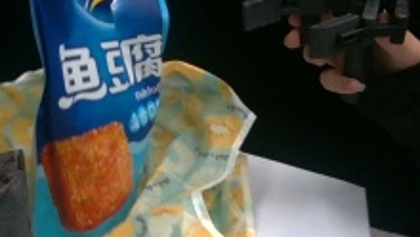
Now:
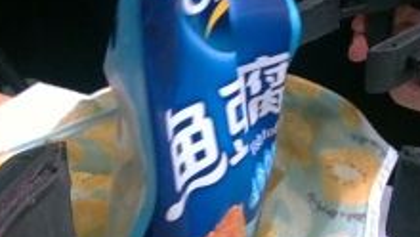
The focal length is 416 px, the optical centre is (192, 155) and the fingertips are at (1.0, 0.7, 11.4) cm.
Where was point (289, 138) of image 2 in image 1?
[188, 113]
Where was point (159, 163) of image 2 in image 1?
[50, 69]
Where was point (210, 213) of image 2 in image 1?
[94, 117]
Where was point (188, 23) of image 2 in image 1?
[76, 0]
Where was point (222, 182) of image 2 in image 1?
[103, 101]
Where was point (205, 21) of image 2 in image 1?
[89, 1]
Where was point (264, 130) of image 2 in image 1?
[148, 87]
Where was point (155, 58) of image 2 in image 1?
[48, 9]
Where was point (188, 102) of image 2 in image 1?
[76, 45]
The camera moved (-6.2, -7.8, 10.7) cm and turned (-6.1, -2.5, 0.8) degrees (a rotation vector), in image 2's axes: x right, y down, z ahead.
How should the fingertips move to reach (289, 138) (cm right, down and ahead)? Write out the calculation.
In image 1: (188, 113)
Lens distortion: small
With the camera's turn undone = (188, 113) rotated by (6.1, 2.5, -0.8) degrees = (205, 67)
Parallax in x = 205 − 289 = -84 px
Pixels from centre = 205 − 192 = 13 px
Depth = (focal length × move right − pixels from centre × move ahead) ÷ parallax = (416 × (-6.2) − 13 × 10.7) ÷ (-84) = (-2579.2 − 139.1) ÷ (-84) = -2718.3 ÷ (-84) = 32.4 cm
Right of the camera = (x − centre x) × depth ÷ focal length = (289 − 192) × 32.4 ÷ 416 = 7.6 cm
Down from the camera = (y − centre y) × depth ÷ focal length = (138 − 155) × 32.4 ÷ 416 = -1.3 cm
From the fingertips = (right, down, depth) − fingertips = (7.6, -1.3, 32.4) − (1.0, 0.7, 11.4) = (6.6, -2.0, 21.0) cm
Between the fingers? no
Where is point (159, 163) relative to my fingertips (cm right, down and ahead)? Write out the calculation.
In image 1: (50, 69)
Lens distortion: small
With the camera's turn undone = (50, 69) rotated by (6.1, 2.5, -0.8) degrees = (65, 25)
Parallax in y = 25 − 163 = -138 px
Pixels from centre = 25 − 155 = -130 px
Depth = (focal length × move down − pixels from centre × move ahead) ÷ parallax = (416 × (-7.8) − (-130) × 10.7) ÷ (-138) = (-3244.8 − (-1391)) ÷ (-138) = -1853.8 ÷ (-138) = 13.4 cm
Right of the camera = (x − centre x) × depth ÷ focal length = (159 − 192) × 13.4 ÷ 416 = -1.1 cm
Down from the camera = (y − centre y) × depth ÷ focal length = (163 − 155) × 13.4 ÷ 416 = 0.3 cm
From the fingertips = (right, down, depth) − fingertips = (-1.1, 0.3, 13.4) − (1.0, 0.7, 11.4) = (-2.1, -0.4, 2.0) cm
Between the fingers? no
